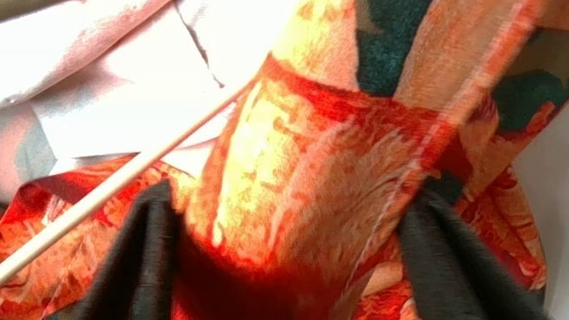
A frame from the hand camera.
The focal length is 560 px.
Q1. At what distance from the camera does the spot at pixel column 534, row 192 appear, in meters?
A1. 0.227m

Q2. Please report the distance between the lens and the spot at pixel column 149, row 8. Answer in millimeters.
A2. 174mm

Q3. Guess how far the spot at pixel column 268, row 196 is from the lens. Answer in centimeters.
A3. 9.1cm

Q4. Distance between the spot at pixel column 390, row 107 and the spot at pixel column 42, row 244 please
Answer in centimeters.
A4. 13.2cm

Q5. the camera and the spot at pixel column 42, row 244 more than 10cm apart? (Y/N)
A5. Y

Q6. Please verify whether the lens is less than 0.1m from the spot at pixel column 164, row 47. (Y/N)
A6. N

